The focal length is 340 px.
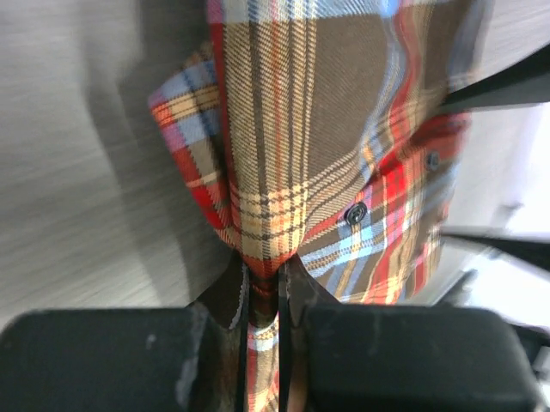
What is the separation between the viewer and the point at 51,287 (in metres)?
0.12

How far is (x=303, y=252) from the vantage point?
0.16 metres

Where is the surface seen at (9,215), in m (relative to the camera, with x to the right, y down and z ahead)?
(-0.085, 0.002, 0.107)

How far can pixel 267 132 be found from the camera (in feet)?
0.35

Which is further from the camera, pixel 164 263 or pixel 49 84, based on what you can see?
pixel 164 263

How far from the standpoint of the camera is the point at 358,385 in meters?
0.03

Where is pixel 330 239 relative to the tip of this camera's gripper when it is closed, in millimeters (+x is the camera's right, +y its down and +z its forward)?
(31, -3, 20)

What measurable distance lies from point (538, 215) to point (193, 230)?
727 millimetres

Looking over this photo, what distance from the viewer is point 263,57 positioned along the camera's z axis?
0.314 feet

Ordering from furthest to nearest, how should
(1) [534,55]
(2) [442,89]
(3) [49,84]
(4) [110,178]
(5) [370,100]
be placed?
1. (2) [442,89]
2. (1) [534,55]
3. (5) [370,100]
4. (4) [110,178]
5. (3) [49,84]

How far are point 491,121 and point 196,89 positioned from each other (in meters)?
0.35

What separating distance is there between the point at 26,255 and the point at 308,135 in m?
0.11

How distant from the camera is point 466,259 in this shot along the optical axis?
498 mm

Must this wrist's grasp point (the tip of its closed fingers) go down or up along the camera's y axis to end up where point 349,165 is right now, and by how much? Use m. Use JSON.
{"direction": "up", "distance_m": 0.037}

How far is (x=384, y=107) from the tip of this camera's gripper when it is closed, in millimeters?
87

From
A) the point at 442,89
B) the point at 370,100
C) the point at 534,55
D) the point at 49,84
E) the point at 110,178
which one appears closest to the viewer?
the point at 49,84

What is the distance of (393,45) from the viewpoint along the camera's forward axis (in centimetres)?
14.5

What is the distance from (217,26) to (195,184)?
0.169 ft

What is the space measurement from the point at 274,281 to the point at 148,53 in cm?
9.2

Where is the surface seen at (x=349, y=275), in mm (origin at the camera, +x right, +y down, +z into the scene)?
(43, 39, 196)

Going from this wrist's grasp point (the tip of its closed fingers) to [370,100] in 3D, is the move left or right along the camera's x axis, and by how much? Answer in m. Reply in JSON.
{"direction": "right", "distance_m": 0.044}

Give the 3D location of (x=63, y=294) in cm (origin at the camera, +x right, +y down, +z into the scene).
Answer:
(-8.1, 3.3, 12.8)

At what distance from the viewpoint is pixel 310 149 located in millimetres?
123

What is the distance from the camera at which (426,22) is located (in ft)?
0.55

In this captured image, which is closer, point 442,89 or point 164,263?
point 164,263

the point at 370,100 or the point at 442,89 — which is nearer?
the point at 370,100

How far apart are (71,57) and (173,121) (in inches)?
1.36
